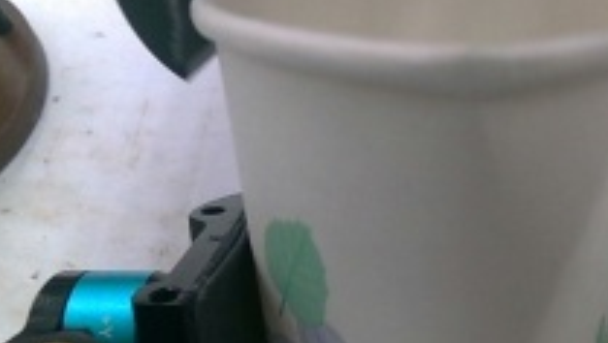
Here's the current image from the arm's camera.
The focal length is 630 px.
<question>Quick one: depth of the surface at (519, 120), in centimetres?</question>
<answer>The surface at (519, 120) sits about 5.6 centimetres away.</answer>
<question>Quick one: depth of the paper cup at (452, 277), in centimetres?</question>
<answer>The paper cup at (452, 277) sits about 6.4 centimetres away.</answer>
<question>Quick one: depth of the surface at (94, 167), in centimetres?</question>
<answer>The surface at (94, 167) sits about 22.1 centimetres away.</answer>
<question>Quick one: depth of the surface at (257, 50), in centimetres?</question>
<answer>The surface at (257, 50) sits about 6.3 centimetres away.</answer>
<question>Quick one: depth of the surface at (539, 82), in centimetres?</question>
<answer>The surface at (539, 82) sits about 5.4 centimetres away.</answer>
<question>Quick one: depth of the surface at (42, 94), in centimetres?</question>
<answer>The surface at (42, 94) sits about 23.7 centimetres away.</answer>
